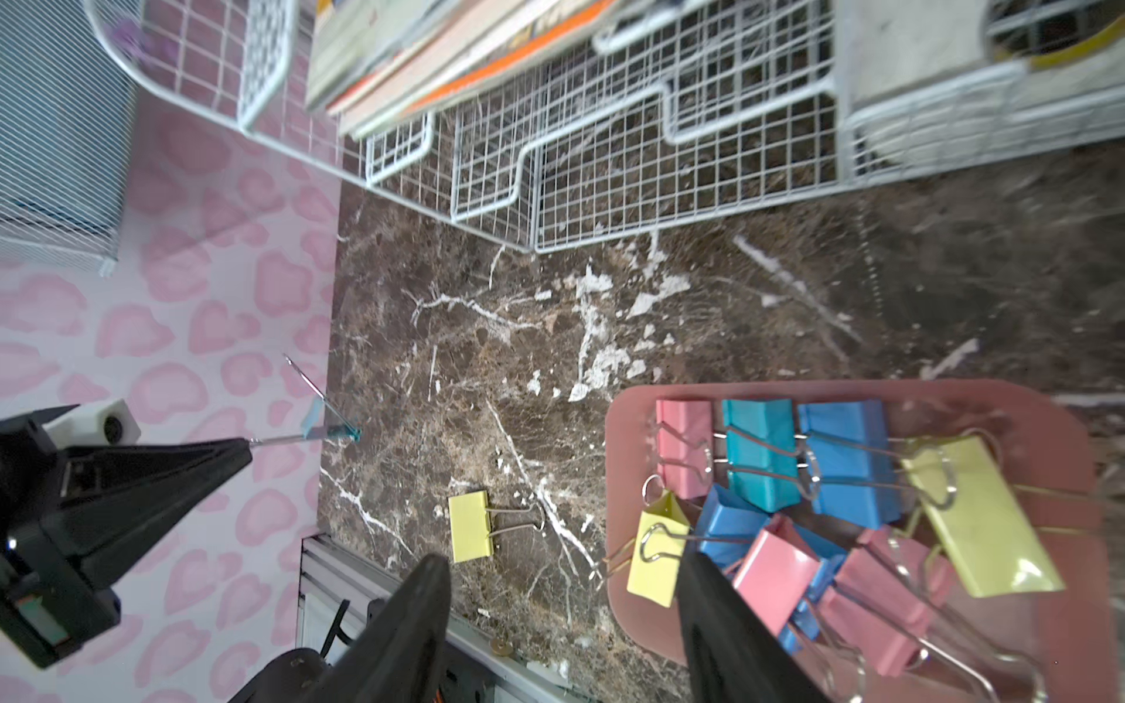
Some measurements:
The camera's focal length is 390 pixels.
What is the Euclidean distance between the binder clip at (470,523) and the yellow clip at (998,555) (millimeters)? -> about 316 mm
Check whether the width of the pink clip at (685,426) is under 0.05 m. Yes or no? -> yes
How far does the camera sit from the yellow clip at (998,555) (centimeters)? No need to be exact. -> about 14 cm
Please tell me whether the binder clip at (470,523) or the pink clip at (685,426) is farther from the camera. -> the binder clip
